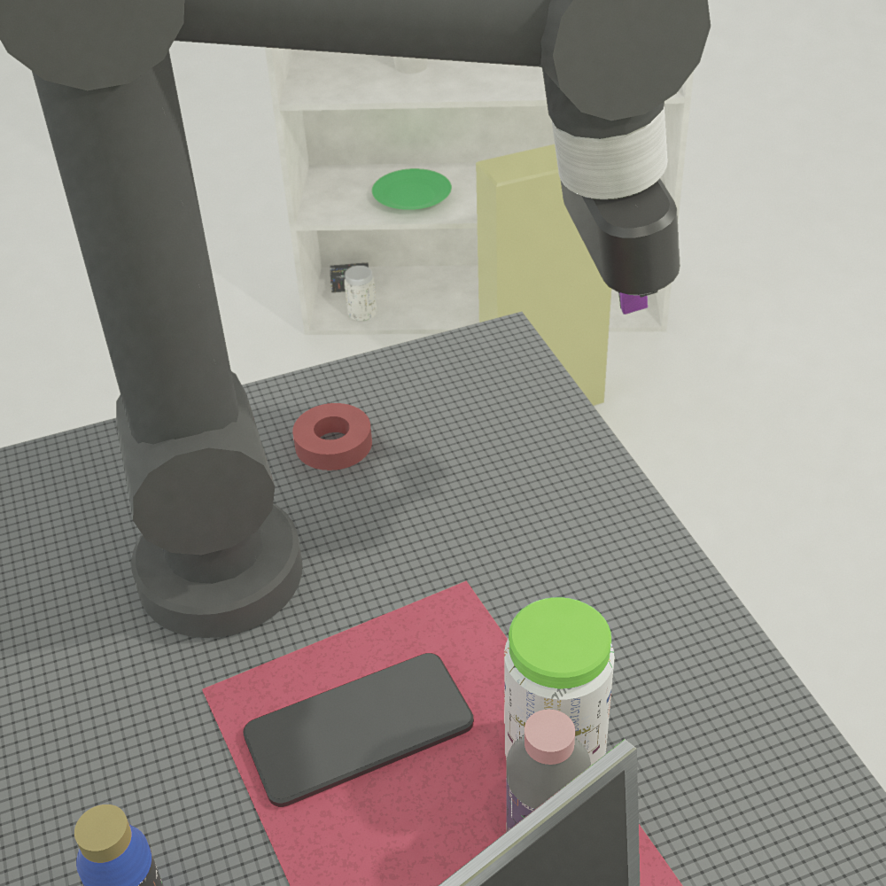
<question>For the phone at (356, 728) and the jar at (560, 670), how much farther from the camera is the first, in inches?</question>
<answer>around 4.7 inches</answer>
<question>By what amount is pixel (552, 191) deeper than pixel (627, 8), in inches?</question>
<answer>around 53.9 inches</answer>
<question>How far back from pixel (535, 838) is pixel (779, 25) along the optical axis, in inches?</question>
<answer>around 125.0 inches</answer>
